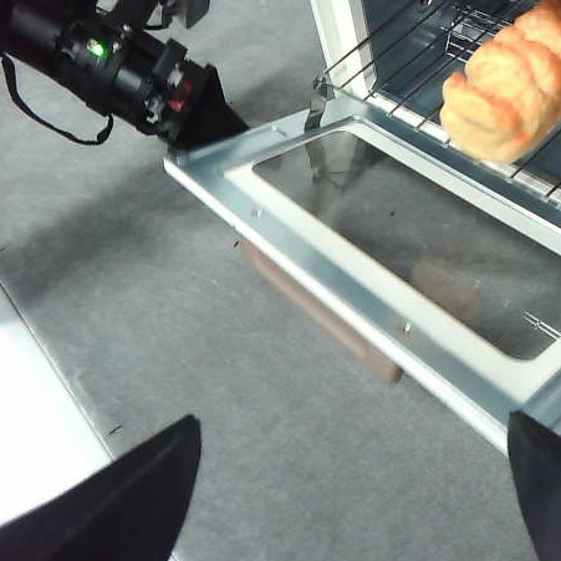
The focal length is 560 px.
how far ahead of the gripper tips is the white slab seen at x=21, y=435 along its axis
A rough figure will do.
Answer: 22cm.
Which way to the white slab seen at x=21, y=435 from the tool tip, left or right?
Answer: Left.
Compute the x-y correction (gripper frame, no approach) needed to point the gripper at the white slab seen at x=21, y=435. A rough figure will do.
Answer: 23cm left / 16cm down.
